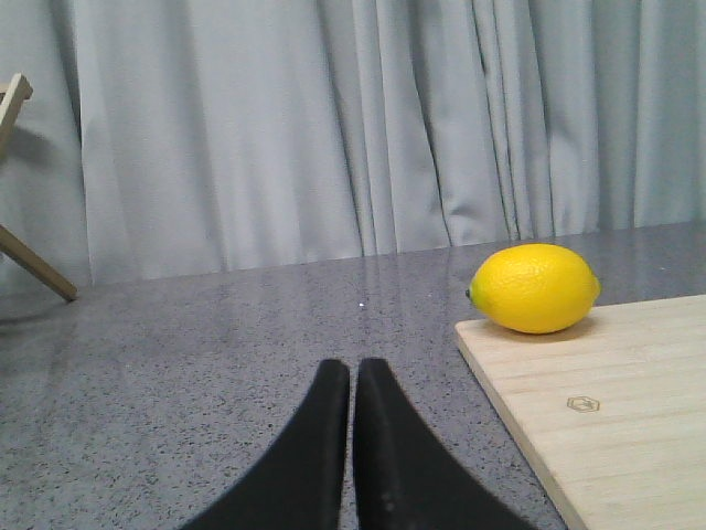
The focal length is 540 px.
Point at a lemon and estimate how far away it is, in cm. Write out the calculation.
Location: (533, 287)
Edges: (470, 288), (599, 288)
Apparent size = 599 - 470 = 129 px
True size ≈ 8.8 cm
Distance = focal length · true size / apparent size = 540 · 8.8 / 129 = 36.8 cm
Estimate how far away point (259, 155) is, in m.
0.719
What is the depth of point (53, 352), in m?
0.511
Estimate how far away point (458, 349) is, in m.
0.427
